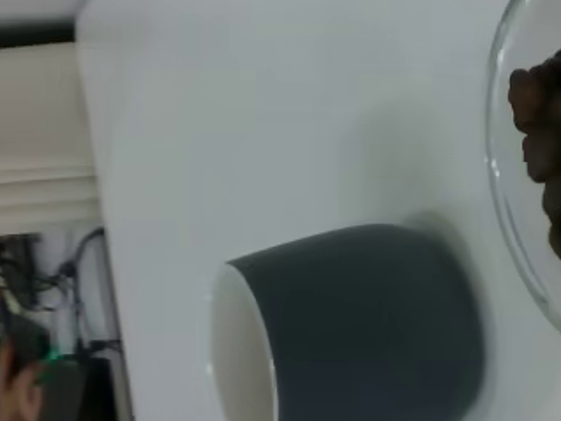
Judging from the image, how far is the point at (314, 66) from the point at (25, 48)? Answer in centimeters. I get 54.0 cm.
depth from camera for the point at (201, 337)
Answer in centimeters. 76.1 cm.
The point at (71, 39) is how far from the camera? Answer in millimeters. The point at (71, 39) sits about 1030 mm away.
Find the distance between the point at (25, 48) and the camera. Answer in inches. The point at (25, 48) sits about 39.3 in away.
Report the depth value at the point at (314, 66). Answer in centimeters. Roughly 52.3 cm from the viewpoint.
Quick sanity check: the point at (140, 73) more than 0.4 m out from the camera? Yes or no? Yes.
